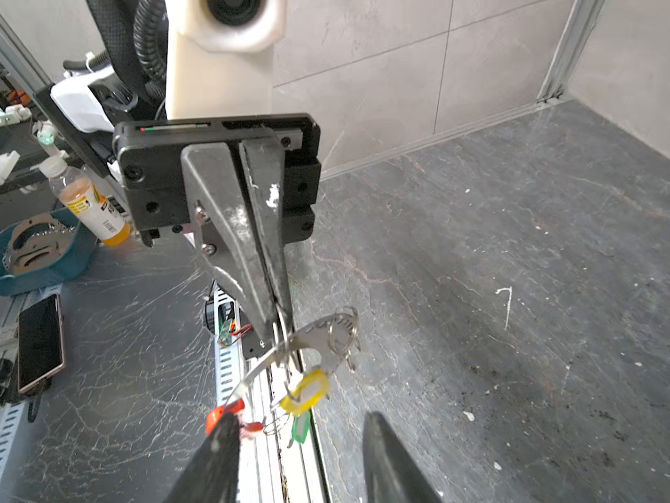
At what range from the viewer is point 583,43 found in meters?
0.727

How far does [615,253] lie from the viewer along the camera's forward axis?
1.737 ft

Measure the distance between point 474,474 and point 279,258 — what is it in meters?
0.397

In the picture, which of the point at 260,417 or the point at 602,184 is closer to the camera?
the point at 260,417

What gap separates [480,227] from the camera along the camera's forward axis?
58.3 cm

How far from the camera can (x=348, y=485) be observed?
389 mm

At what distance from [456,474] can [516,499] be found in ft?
0.197

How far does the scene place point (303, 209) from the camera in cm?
19.5

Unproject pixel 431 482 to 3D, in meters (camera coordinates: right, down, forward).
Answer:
(0.109, 0.250, 0.386)

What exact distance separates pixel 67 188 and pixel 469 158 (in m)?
0.799

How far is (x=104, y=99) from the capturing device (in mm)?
212

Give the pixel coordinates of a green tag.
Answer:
(300, 427)

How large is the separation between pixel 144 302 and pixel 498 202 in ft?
2.231

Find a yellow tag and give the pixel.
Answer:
(306, 391)

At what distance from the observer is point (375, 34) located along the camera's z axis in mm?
606

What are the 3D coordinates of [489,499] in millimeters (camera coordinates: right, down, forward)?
(167, 255, 375)

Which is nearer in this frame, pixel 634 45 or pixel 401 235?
pixel 401 235

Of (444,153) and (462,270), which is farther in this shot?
(444,153)

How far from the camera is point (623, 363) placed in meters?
0.441

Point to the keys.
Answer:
(326, 333)
